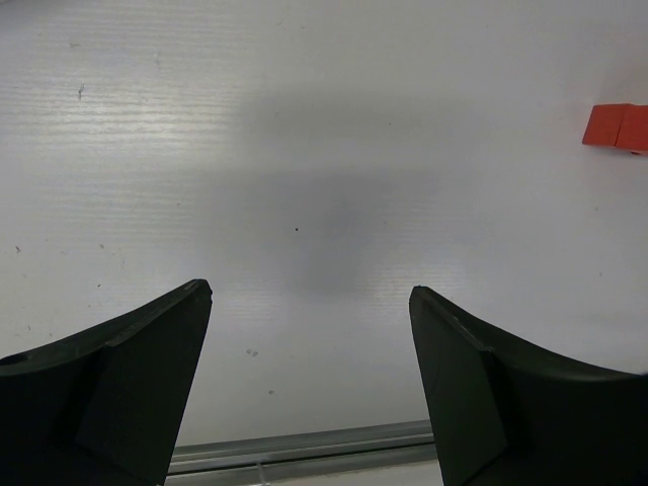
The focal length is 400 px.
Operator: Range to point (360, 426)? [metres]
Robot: Approximately 0.349 metres.
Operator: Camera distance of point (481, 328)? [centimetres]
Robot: Approximately 9.9 centimetres.
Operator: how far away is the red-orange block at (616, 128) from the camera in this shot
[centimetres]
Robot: Approximately 28.7 centimetres.
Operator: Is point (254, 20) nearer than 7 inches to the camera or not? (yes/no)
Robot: No.
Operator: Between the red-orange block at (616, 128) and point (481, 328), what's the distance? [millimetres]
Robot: Approximately 278 millimetres.
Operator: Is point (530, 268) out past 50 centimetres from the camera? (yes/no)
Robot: No.
